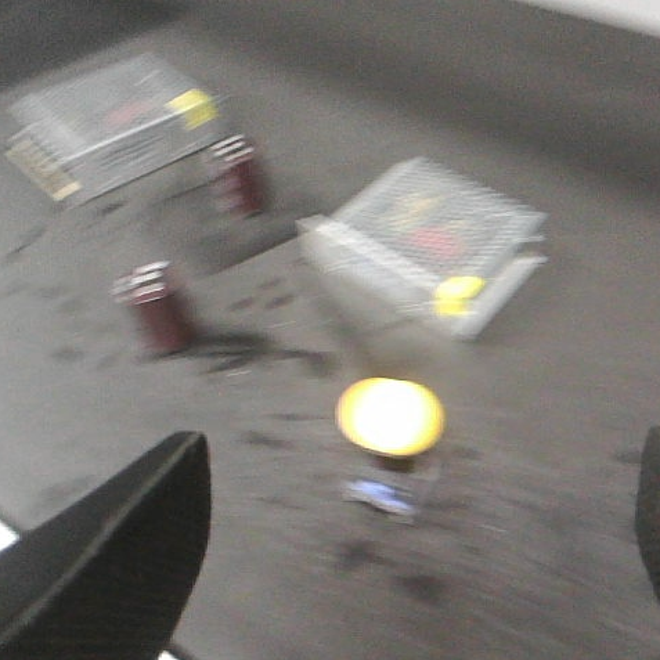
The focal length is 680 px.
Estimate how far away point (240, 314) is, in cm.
44.3
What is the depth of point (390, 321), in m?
0.444
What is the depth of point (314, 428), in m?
0.390
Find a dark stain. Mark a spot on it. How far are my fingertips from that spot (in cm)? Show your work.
Where the fingertips would meet: pixel (428, 479), depth ≈ 12.0 cm
Dark stain: pixel (424, 587), depth ≈ 33.5 cm
Forward = object depth − fingertip depth = 33.5 − 12.0 = 21.5 cm
Right of the fingertips ≈ -0.2 cm
Down from the fingertips ≈ 10.6 cm
Total distance = √(forward² + right² + down²) = √(21.5² + (-0.2)² + 10.6²) = 24.0 cm
